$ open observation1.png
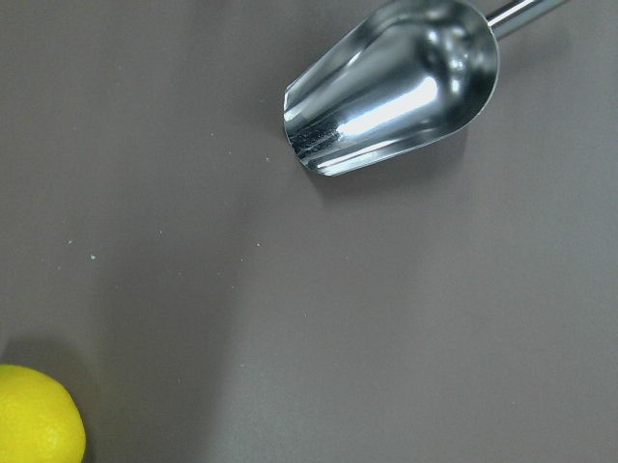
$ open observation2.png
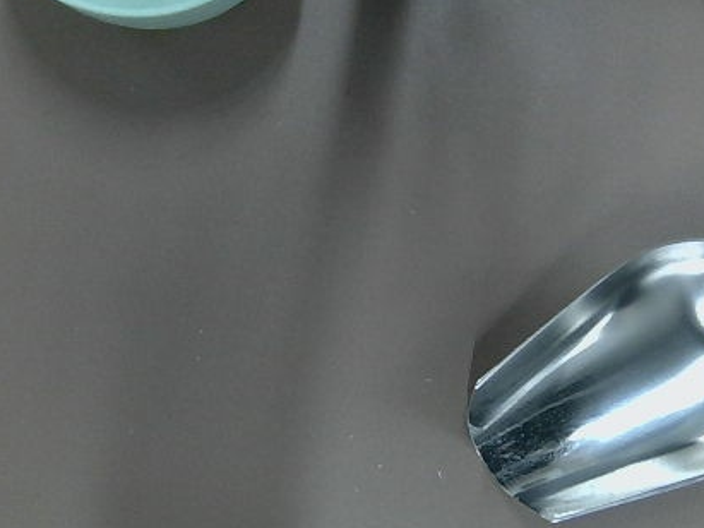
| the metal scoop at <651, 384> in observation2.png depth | 33 centimeters |
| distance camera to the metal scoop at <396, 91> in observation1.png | 31 centimeters |
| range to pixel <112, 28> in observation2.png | 38 centimeters |
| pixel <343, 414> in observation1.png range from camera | 32 centimeters |
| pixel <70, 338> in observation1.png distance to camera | 32 centimeters |
